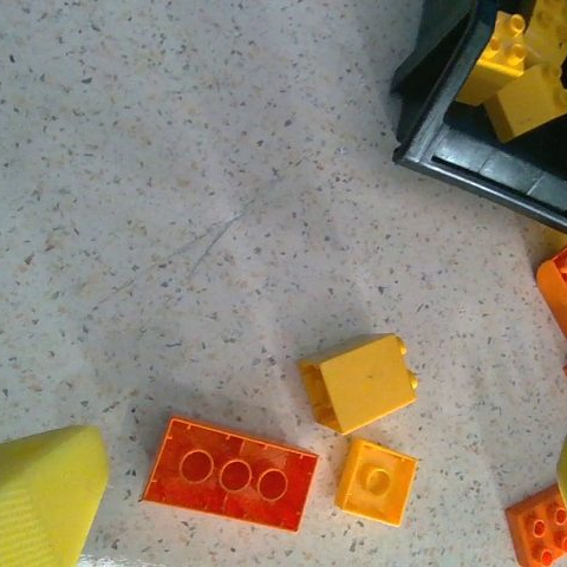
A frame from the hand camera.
Operator: are your jaws right of the black container at [559, 174]? Format: JSON
Robot: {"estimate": false}
Operator: is the yellow lego at [360, 380] left or right of the yellow brick at [533, 99] in this picture? Format: JSON
Robot: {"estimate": "left"}
Operator: Would a 0.4m forward shift leave the gripper's fingertips short of the yellow brick at [533, 99]? Format: JSON
Robot: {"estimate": false}
Operator: Quick check: if the gripper pushes 0.19m straight ahead, do the fingertips go beyond the yellow lego at [360, 380]? Format: JSON
Robot: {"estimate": true}
Operator: Moving the gripper 0.42m ahead, are its fingertips carried past the black container at [559, 174]? Format: JSON
Robot: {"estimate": true}
Operator: In the picture, does the path from the yellow lego at [360, 380] to the yellow brick at [533, 99] go down or up? Format: JSON
Robot: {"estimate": "up"}
